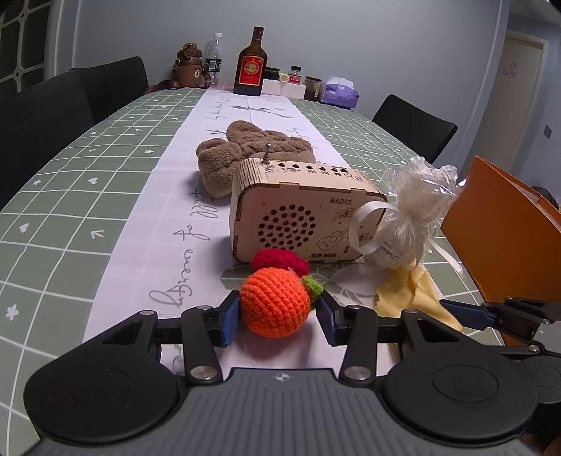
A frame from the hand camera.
Input: what depth is the brown plush towel at pixel (219,155) at
[inches] Round it.
Output: 10 in.
Input: Is the width of the orange ball above 3.4 in? (yes/no)
Output: No.
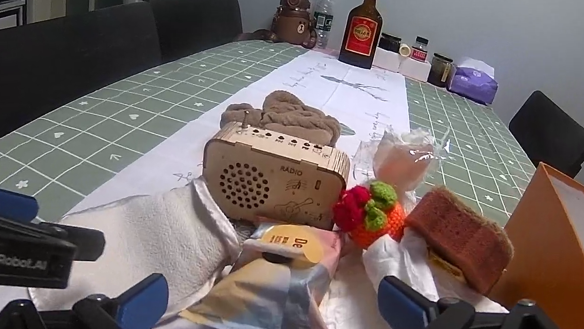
Input: what depth is the brown sponge at pixel (461,235) at
[inches] Round it.
Output: 7 in.
Input: Is the width of the crocheted orange fruit at pixel (369,214) above 4 in? (yes/no)
Output: No.
